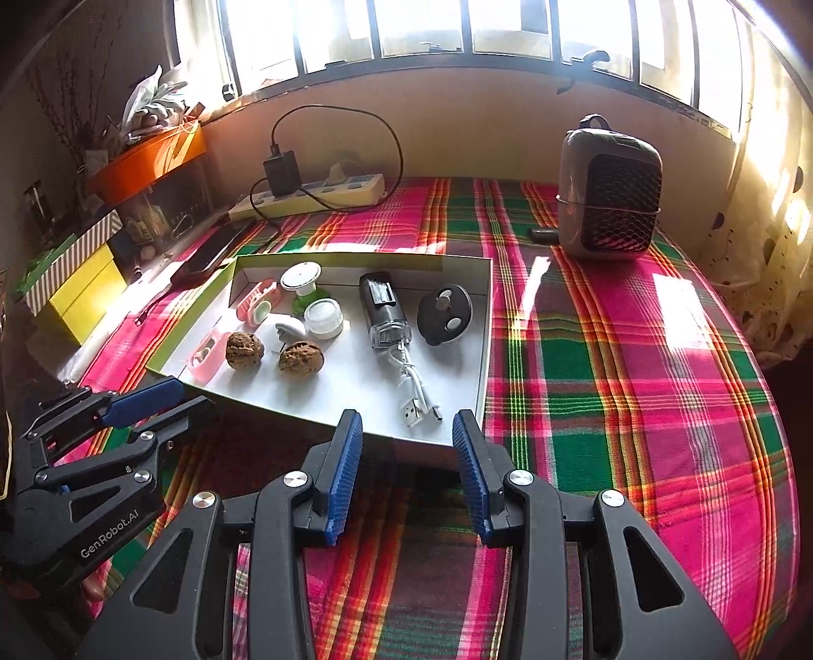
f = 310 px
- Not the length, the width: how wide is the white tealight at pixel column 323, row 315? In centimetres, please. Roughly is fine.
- Around 3 cm across.
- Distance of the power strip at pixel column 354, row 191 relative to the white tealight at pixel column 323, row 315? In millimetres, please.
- 252 mm or so.
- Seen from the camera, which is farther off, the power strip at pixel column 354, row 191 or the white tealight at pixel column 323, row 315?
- Farther: the power strip
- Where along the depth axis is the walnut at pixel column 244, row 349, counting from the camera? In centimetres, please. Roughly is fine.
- It's roughly 20 cm from the lens.
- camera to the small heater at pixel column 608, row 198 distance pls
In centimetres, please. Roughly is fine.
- I'd estimate 21 cm.
